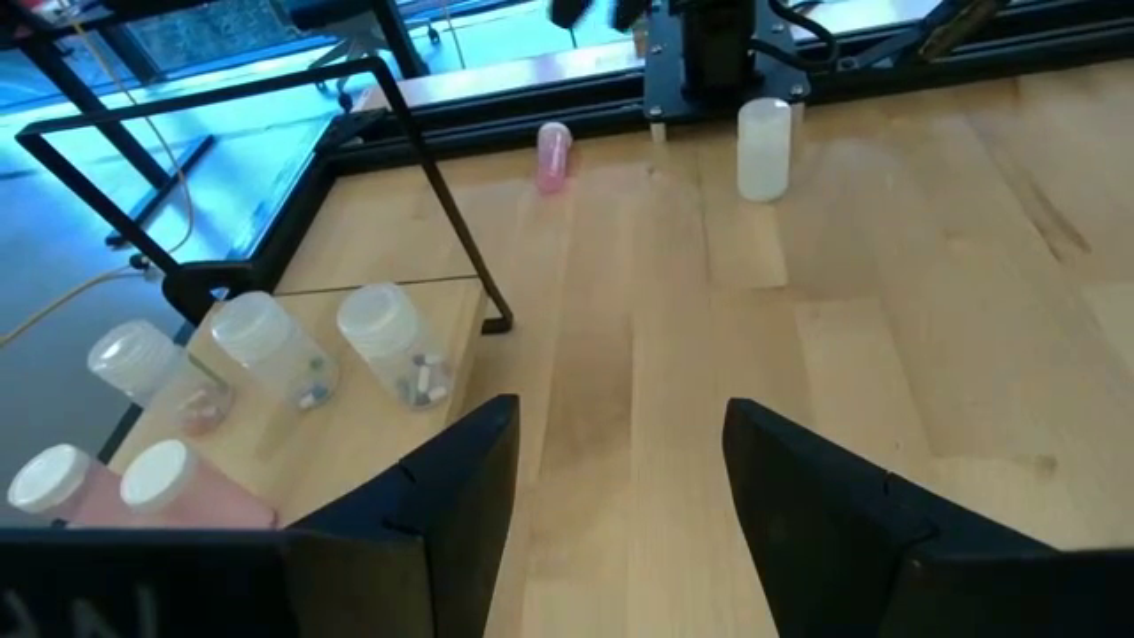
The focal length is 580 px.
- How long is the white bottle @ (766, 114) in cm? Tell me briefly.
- close to 6.6 cm
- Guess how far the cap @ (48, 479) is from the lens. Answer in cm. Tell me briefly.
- Its depth is about 22.5 cm.
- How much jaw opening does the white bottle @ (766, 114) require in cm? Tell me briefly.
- I'd say 3.2 cm.
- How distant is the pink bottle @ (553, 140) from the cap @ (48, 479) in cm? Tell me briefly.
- Close to 37.5 cm.
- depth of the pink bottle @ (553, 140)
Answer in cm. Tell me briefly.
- Approximately 46.7 cm.
